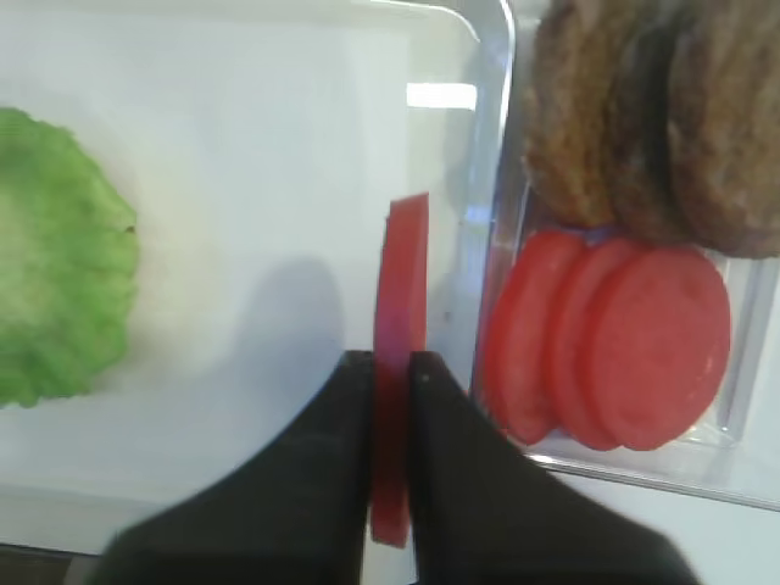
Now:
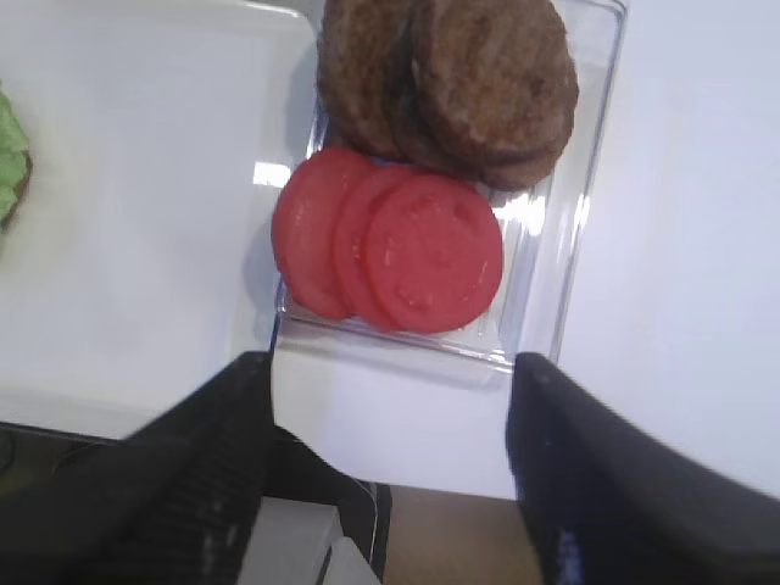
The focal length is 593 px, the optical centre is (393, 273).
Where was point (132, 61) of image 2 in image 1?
[246, 95]
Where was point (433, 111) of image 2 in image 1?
[695, 193]
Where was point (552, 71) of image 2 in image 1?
out of view
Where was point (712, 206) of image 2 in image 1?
out of view
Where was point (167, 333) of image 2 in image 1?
hidden
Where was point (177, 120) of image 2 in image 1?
[309, 170]
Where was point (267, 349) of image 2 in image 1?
hidden
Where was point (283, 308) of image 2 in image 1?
hidden
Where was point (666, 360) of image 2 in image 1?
out of view
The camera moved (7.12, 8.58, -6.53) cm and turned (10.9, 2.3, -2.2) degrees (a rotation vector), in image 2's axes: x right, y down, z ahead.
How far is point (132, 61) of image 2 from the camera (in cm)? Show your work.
Match in image 1: (246, 95)
Lens distortion: small
With the camera's turn undone = (246, 95) rotated by (-10.9, -2.3, 2.2) degrees = (231, 206)
Disparity in y = 206 - 61 = 145 px
Pixels from centre = 206 - 273 = -67 px
Depth = (focal length * move down - pixels from centre * move ahead) / disparity = (593 * 8.58 - (-67) * (-6.53)) / 145 = (5087.94 - 437.51) / 145 = 4650.43 / 145 = 32.1 cm
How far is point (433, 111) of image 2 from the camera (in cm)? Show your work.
Match in image 1: (695, 193)
Lens distortion: small
With the camera's turn undone = (695, 193) rotated by (-10.9, -2.3, 2.2) degrees = (665, 318)
Disparity in x = 665 - 433 = 232 px
Pixels from centre = 665 - 393 = 272 px
Depth = (focal length * move right - pixels from centre * move ahead) / disparity = (593 * 7.12 - 272 * (-6.53)) / 232 = (4222.16 - (-1776.16)) / 232 = 5998.32 / 232 = 25.9 cm
